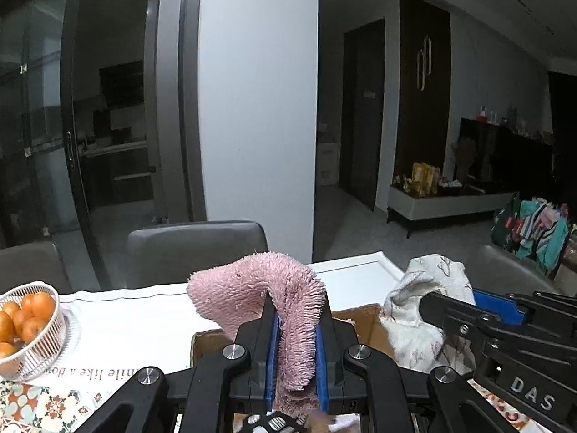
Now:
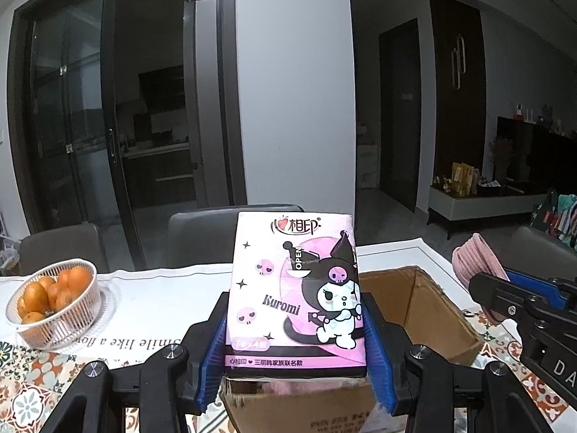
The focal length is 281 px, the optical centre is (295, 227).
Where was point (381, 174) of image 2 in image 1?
[340, 172]
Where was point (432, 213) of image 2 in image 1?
[391, 212]
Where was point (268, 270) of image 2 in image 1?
moved
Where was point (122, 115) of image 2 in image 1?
[82, 112]
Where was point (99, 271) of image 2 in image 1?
[61, 293]
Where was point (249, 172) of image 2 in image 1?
[207, 176]
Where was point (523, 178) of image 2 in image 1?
[485, 178]
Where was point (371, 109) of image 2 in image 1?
[332, 107]
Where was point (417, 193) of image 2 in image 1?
[377, 192]
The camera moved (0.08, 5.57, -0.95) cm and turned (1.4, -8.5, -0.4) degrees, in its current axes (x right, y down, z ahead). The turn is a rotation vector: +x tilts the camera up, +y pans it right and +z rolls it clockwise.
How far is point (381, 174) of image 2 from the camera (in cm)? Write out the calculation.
In image 1: (340, 172)
Lens distortion: small
With the camera's turn undone = (340, 172) rotated by (-1.4, 8.5, 0.4) degrees = (384, 178)
Disparity in y = 178 − 174 = 4 px, too small to triangulate
Depth ≈ 351.8 cm
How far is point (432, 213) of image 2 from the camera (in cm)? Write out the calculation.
In image 1: (391, 212)
Lens distortion: too large to triangulate
Depth ≈ 242.8 cm
